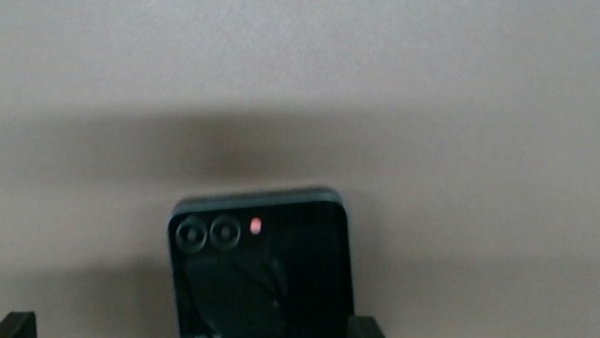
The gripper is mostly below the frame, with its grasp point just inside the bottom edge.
| the phone at column 259, row 297 left-right relation to gripper | right |
| lens-to-phone at column 259, row 297 distance | 20.5 centimetres |
